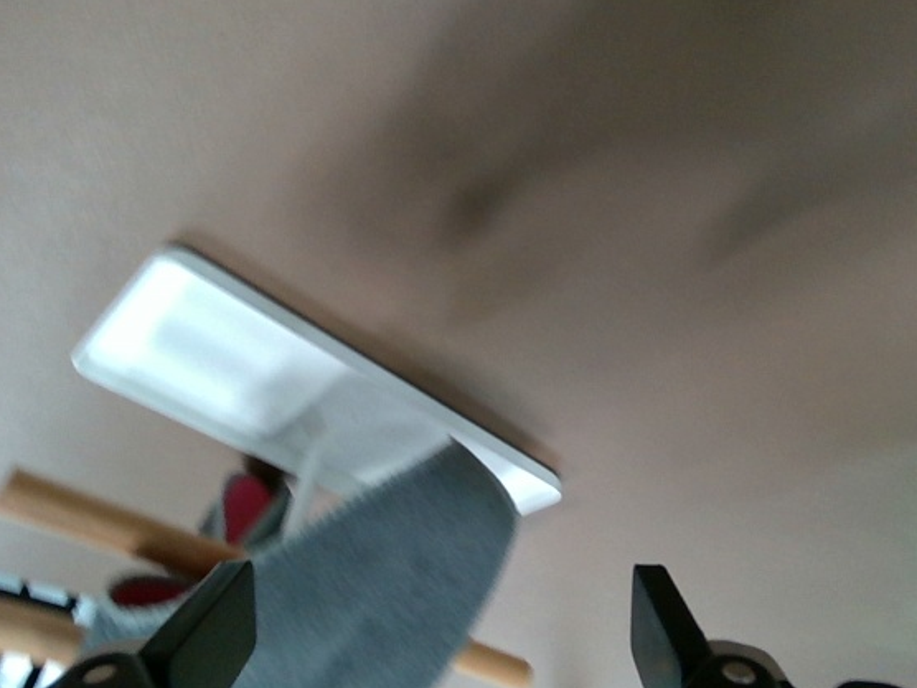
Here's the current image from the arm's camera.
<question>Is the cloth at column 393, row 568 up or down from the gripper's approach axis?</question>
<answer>Down</answer>
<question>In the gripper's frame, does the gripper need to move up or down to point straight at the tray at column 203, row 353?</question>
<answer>Up</answer>
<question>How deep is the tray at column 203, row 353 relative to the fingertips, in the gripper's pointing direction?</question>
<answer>14.0 cm</answer>
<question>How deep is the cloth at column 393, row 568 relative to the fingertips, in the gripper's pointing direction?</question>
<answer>8.5 cm</answer>
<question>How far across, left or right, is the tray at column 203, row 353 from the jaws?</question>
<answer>Left by 12.3 cm</answer>
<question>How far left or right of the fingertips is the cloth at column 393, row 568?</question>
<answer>Left by 2.7 cm</answer>
